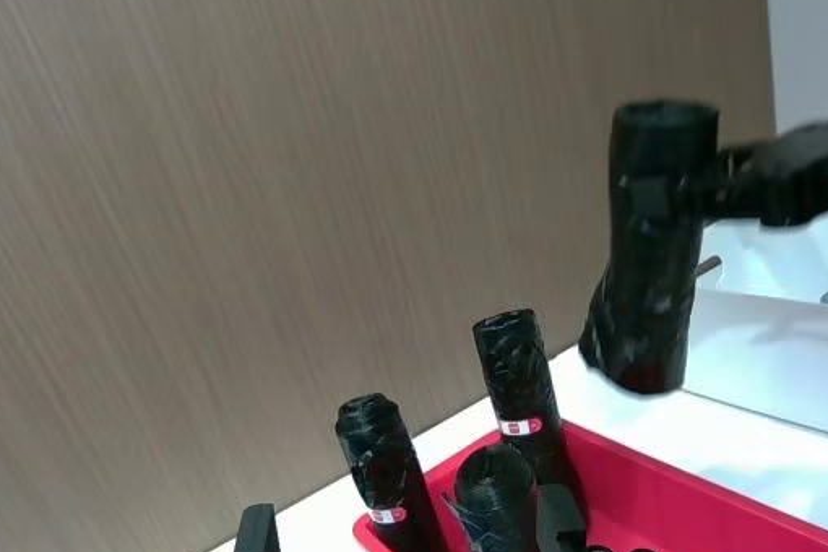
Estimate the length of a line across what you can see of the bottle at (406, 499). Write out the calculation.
True size ≈ 3.8 cm
Endpoints: (371, 513), (427, 492)
Apparent size = √((427 − 371)² + (513 − 492)²) = 60 px
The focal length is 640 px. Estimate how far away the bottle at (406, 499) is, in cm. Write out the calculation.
Depth = focal length × true size ÷ apparent size = 640 × 3.8 ÷ 60 = 40.5 cm
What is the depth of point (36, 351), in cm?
48.3
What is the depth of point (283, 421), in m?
0.586
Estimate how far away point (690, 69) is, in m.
0.729
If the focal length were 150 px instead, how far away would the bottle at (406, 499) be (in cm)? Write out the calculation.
Depth = focal length × true size ÷ apparent size = 150 × 3.8 ÷ 60 = 9.5 cm
